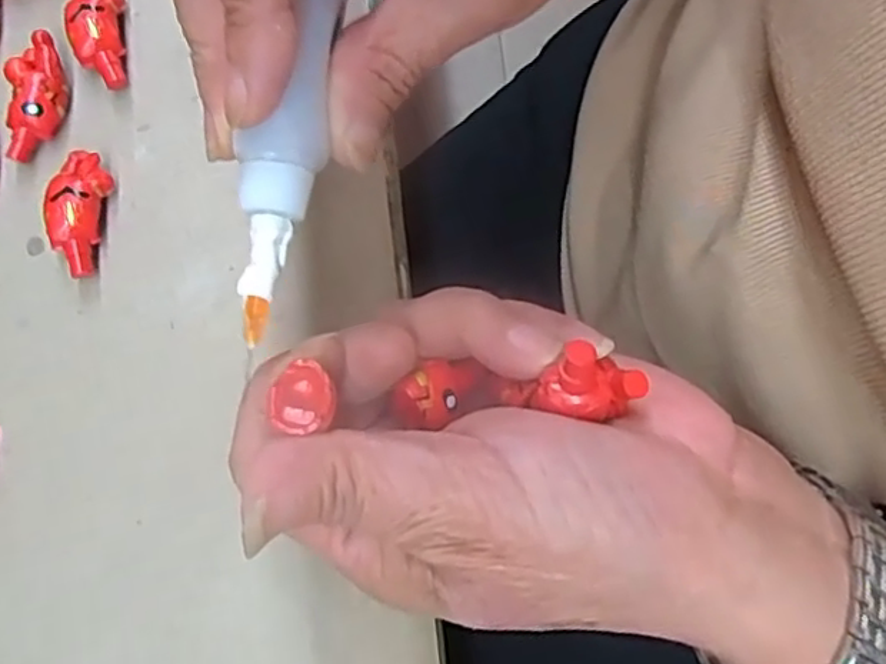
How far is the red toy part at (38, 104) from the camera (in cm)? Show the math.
Opposite edges: (32, 33), (35, 154)
Actual span ~ 4.0 cm
Span in the image = sqrt((35 - 32)**2 + (154 - 33)**2) = 121 px
Focal length ~ 800 px
Depth = focal length * actual span / span in the image = 800 * 4.0 / 121 = 26.4 cm
